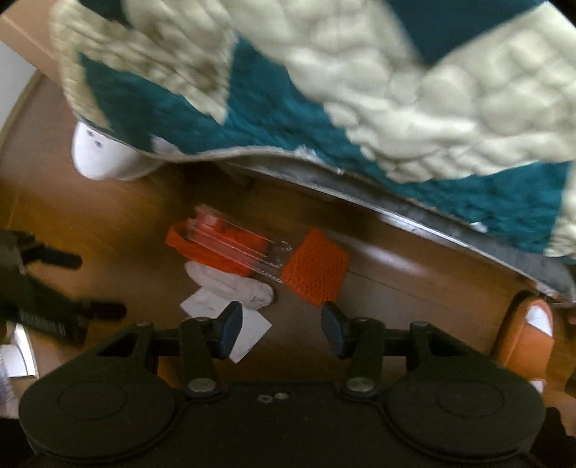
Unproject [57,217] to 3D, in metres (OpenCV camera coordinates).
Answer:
(-0.668, -0.082, 0.569)

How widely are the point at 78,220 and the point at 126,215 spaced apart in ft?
0.634

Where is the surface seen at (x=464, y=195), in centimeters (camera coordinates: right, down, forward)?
(10.0, -2.8, 12.3)

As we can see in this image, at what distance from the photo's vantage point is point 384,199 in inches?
11.14

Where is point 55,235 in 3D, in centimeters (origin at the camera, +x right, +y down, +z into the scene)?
(-66.0, -2.7, 55.9)

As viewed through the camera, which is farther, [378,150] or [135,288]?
[135,288]

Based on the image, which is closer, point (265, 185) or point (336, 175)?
point (336, 175)

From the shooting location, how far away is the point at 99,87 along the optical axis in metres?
0.147

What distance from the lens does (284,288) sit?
413 millimetres

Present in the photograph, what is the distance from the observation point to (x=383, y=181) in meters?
0.166

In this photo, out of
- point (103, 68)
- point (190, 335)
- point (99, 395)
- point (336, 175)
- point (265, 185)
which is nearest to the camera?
point (99, 395)

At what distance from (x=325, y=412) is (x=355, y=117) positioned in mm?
114

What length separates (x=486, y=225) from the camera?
0.143 metres

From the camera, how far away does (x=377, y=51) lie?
0.069m

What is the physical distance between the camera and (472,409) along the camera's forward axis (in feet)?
0.129

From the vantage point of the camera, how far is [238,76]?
117mm

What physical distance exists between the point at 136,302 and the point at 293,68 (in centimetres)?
51.3

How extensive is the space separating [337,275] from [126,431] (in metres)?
0.352

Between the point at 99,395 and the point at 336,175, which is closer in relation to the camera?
the point at 99,395

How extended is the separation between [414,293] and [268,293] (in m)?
0.226

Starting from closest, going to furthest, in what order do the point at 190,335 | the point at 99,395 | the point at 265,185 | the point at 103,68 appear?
the point at 99,395, the point at 190,335, the point at 103,68, the point at 265,185

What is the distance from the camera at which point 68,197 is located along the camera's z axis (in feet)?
1.872

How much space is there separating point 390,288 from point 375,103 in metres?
0.337
